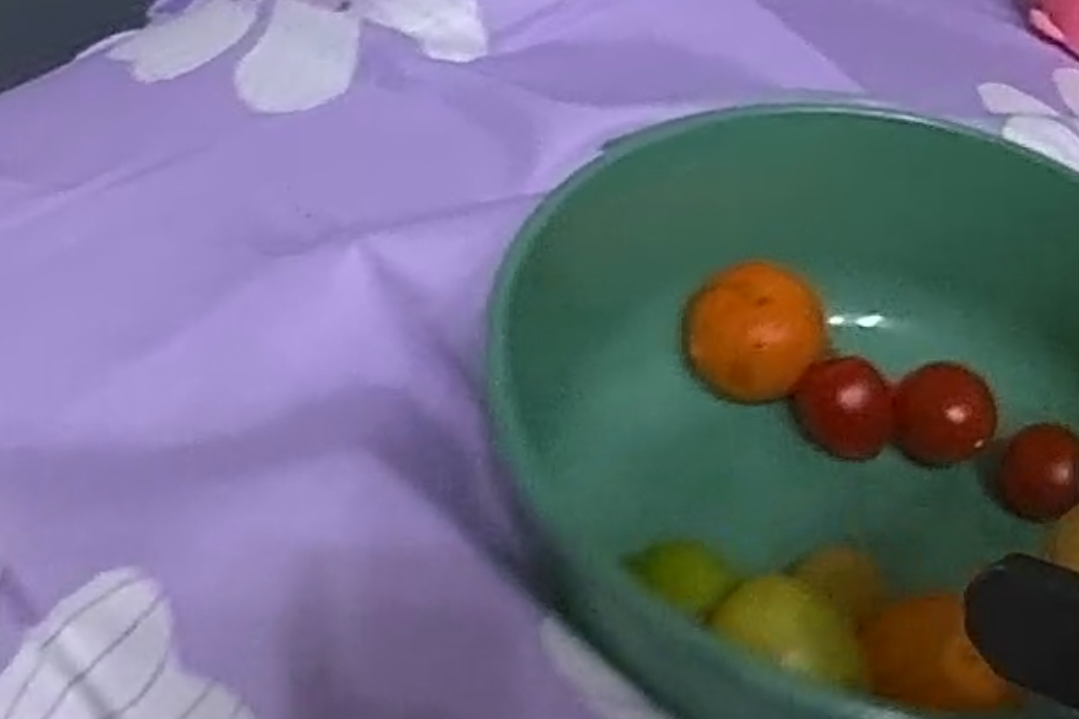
Which direction, as seen by the camera, would carry the orange fruit at pixel <753, 329> away from the red fruit at pixel <941, 400> rather than toward it: left or right?

left

A list of the two items meant to run from left to right was accidentally written right to left. Which item heads that mistaken list, the red fruit at pixel <941, 400> or the orange fruit at pixel <753, 329>?

the red fruit

To get the green bowl at pixel <941, 240> out of the picture by the shortest sideways route, do I slide it right or left?

right

Which way should the green bowl at pixel <941, 240> slide to get closer to the centre of the photo, left or right?

left

